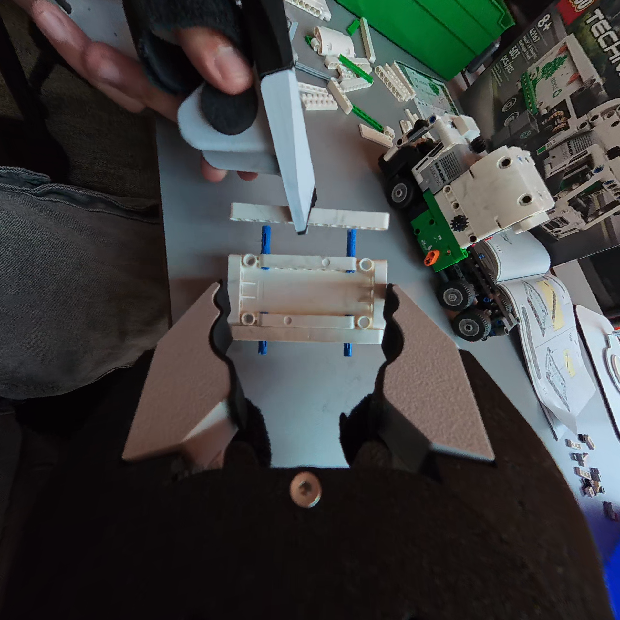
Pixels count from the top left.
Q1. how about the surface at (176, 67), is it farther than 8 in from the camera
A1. no

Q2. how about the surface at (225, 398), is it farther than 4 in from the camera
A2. no

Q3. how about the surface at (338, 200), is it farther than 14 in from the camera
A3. no

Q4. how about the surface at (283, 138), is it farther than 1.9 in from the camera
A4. yes

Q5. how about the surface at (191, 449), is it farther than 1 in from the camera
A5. yes

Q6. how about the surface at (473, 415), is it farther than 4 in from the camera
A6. no

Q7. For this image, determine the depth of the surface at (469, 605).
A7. It's 1.5 in away.

